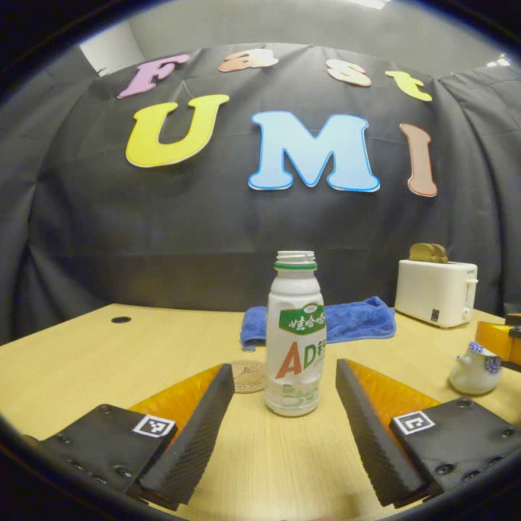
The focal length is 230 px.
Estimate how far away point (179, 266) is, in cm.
57.9
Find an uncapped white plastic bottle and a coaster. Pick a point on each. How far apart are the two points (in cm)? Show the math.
Uncapped white plastic bottle: at (294, 336), depth ≈ 18.7 cm
Coaster: at (248, 376), depth ≈ 28.9 cm
Difference in the image plane ≈ 12.6 cm
Depth difference = 28.9 − 18.7 = 10.2 cm
Total distance = √(difference in the image plane² + depth difference²) = √(12.6² + 10.2²) = 16.2 cm
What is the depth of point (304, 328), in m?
0.19
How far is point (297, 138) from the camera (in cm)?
56.0
